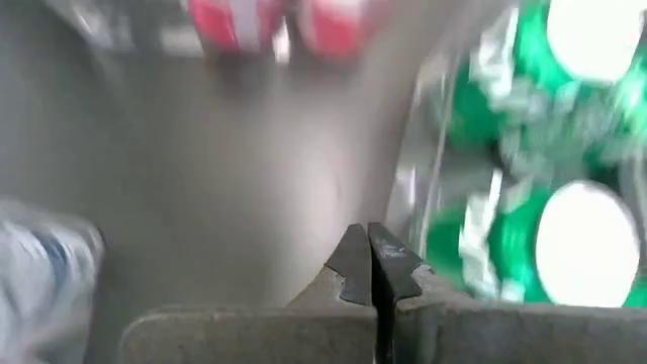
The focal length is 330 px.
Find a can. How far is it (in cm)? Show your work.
Position in the image: (237, 23)
Edge pixels: (196, 26), (278, 26)
Span in pixels = 278 - 196 = 82 px
Actual span ≈ 6.0 cm
Depth = focal length · actual span / span in pixels = 330 · 6.0 / 82 = 24.1 cm
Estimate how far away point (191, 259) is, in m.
0.228
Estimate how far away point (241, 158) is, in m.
0.244
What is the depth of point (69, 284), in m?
0.184
